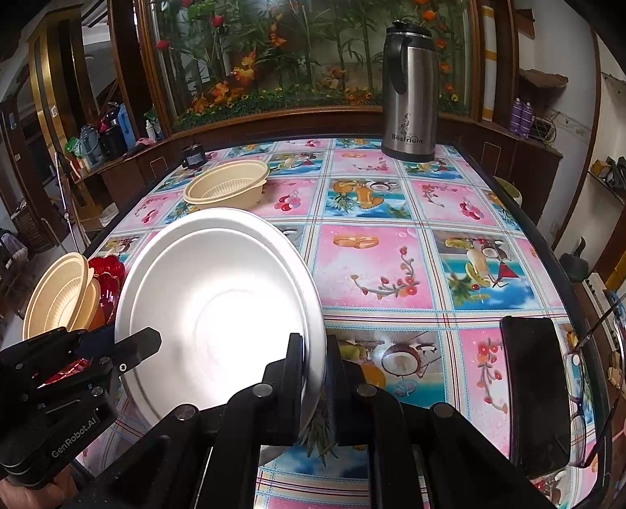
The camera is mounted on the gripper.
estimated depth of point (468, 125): 1.035 m
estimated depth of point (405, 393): 0.166 m
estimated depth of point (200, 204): 0.341 m
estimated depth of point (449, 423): 0.055 m
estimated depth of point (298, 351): 0.100 m
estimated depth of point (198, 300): 0.174 m
